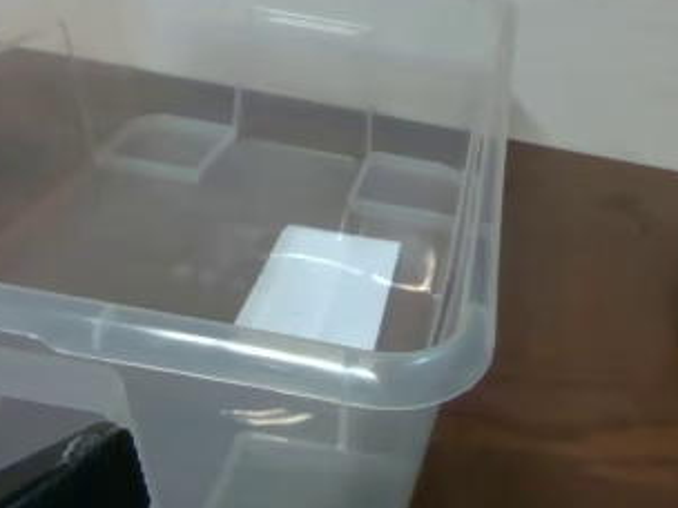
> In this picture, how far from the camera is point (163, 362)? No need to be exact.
Around 172 millimeters.
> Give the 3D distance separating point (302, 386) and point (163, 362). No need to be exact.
Around 31 millimeters.
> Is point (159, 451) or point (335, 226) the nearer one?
Point (159, 451).
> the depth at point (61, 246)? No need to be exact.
Around 431 millimeters.
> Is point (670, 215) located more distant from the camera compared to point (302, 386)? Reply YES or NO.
YES.
